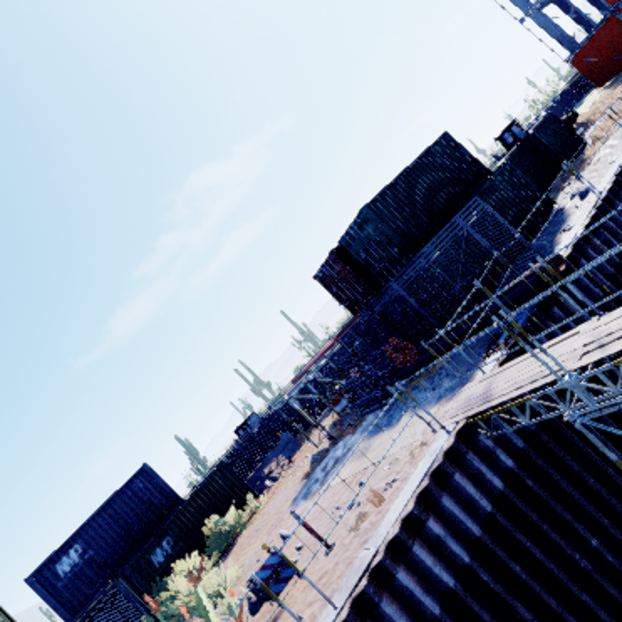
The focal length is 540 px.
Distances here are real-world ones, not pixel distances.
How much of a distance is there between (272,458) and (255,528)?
292 inches

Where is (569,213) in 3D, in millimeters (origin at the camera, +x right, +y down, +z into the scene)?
(8461, -3202, 17011)

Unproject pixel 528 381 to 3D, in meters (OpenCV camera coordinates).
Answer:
(3.73, 1.18, 9.09)

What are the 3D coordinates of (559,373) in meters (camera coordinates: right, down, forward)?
(3.93, 0.96, 8.38)

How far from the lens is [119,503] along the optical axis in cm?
2451

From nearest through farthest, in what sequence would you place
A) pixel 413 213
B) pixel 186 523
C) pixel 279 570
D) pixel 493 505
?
pixel 493 505, pixel 279 570, pixel 413 213, pixel 186 523

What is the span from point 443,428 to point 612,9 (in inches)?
1265

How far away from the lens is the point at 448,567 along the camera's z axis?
9.32 metres

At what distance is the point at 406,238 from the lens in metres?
18.7

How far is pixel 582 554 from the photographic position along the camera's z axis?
10.2 meters

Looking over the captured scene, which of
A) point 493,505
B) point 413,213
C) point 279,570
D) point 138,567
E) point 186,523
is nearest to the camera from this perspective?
point 493,505

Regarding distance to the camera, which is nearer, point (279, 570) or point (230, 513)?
point (279, 570)

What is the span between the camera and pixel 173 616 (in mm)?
20558

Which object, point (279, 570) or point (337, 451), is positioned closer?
point (279, 570)

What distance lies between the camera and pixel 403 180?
19.7 metres

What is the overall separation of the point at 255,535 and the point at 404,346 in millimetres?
9223

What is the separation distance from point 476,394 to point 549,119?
63.8 feet

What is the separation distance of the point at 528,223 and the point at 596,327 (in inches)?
451

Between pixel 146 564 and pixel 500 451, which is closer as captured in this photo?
pixel 500 451

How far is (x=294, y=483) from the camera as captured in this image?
22982 mm

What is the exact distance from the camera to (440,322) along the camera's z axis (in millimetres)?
18933

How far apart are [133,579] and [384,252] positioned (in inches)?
653

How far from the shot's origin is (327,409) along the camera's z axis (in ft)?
104
